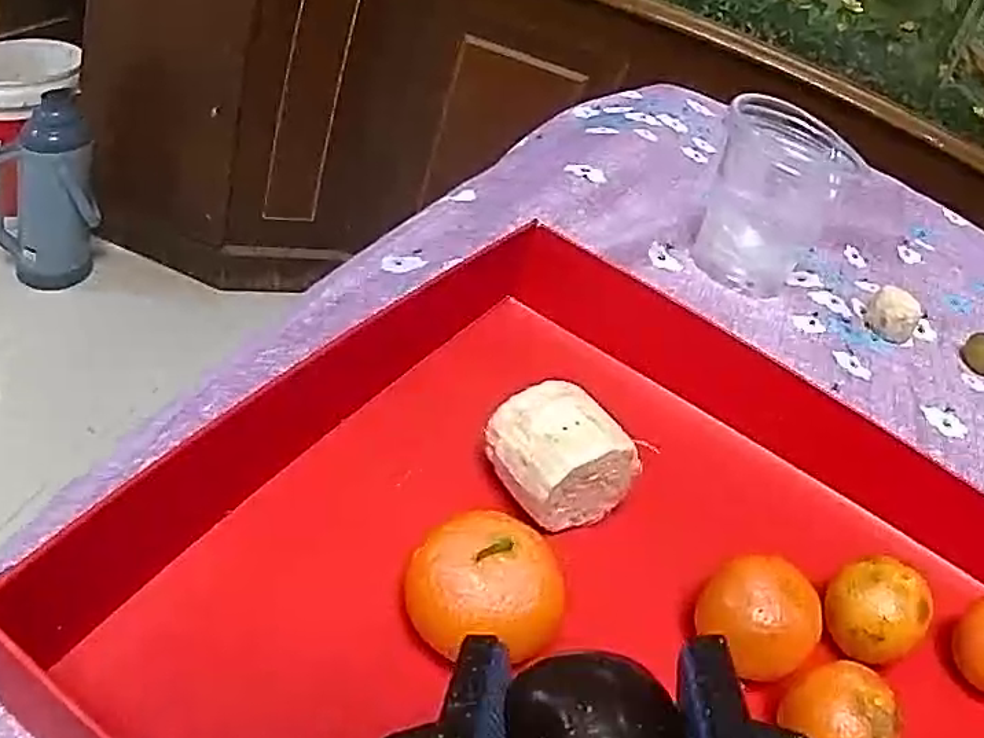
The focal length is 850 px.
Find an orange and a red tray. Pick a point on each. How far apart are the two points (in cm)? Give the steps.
Orange: at (478, 577), depth ≈ 17.5 cm
Red tray: at (212, 652), depth ≈ 16.4 cm
Offset across the image ≈ 6.0 cm
Depth offset = 17.5 − 16.4 = 1.1 cm
Distance = √(offset across the image² + depth offset²) = √(6.0² + 1.1²) = 6.1 cm
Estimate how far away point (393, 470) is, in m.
0.225
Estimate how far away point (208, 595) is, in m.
0.173
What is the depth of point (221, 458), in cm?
17.7
